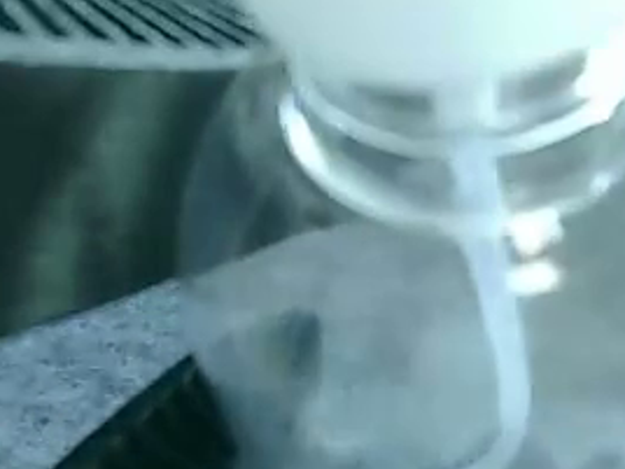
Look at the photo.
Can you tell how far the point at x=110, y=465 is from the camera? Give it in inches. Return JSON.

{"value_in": 3.8}

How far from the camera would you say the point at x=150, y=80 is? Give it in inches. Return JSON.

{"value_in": 3.2}

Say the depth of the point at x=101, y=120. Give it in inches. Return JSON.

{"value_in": 3.1}

